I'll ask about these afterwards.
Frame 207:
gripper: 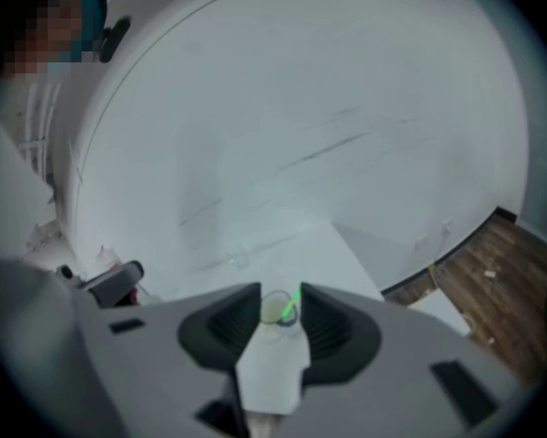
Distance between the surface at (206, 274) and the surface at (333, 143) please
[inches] 33.9
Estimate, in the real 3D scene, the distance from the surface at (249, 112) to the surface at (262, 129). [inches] 3.4
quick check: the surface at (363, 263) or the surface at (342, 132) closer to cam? surface at (342, 132)
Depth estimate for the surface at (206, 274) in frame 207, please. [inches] 27.0
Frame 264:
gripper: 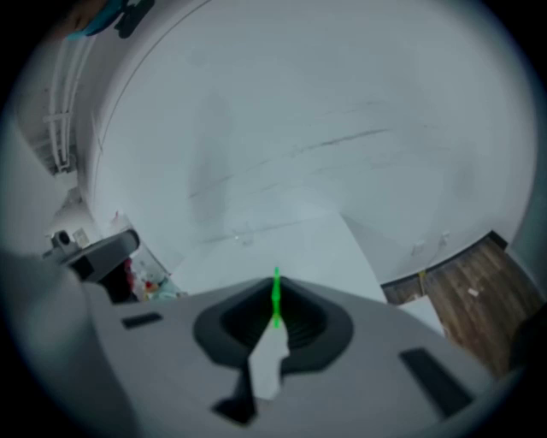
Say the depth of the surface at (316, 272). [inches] 12.8
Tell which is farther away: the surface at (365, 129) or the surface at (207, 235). surface at (207, 235)
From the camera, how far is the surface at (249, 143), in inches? 18.7
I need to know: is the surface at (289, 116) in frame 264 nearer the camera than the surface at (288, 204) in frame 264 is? yes
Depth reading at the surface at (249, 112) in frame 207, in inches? 17.7
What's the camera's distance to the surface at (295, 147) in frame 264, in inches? 17.9
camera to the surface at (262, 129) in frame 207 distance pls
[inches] 18.6
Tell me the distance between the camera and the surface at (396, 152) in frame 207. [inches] 16.9
